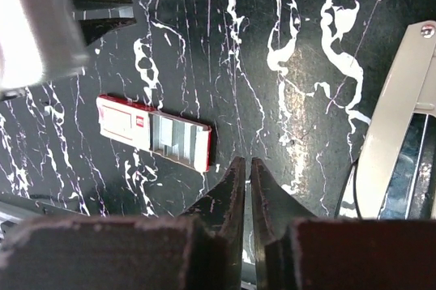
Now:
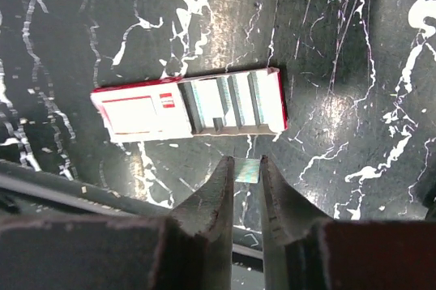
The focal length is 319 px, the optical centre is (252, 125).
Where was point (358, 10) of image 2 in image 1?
[238, 67]
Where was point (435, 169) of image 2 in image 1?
[334, 180]
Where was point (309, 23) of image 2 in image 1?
[213, 81]
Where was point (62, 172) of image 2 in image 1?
[102, 215]
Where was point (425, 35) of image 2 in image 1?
[282, 74]
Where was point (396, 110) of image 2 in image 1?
[286, 133]
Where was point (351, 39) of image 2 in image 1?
[240, 87]
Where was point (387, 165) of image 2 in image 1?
[297, 182]
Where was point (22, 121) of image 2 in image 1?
[78, 178]
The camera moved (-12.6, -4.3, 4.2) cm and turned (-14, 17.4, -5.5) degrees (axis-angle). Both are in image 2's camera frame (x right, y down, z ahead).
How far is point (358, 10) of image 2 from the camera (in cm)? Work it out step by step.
Same point in image 1: (238, 67)
Lens distortion: small
With the camera's turn undone = (238, 67) rotated by (14, -17.4, 5.5) degrees = (141, -33)
Shift in x = 141 − 358 = -217 px
Pixels from centre = 141 − 252 = -111 px
Depth = (focal length × move right − pixels from centre × move ahead) ÷ shift = (319 × (-12.6) − (-111) × 4.2) ÷ (-217) = (-4019.4 − (-466.2)) ÷ (-217) = -3553.2 ÷ (-217) = 16.4 cm
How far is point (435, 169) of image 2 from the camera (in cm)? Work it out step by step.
Same point in image 1: (334, 180)
Lens distortion: small
With the camera's turn undone = (334, 180) rotated by (14, -17.4, 5.5) degrees = (233, 103)
Shift in x = 233 − 435 = -202 px
Pixels from centre = 233 − 252 = -19 px
Depth = (focal length × move right − pixels from centre × move ahead) ÷ shift = (319 × (-12.6) − (-19) × 4.2) ÷ (-202) = (-4019.4 − (-79.8)) ÷ (-202) = -3939.6 ÷ (-202) = 19.5 cm
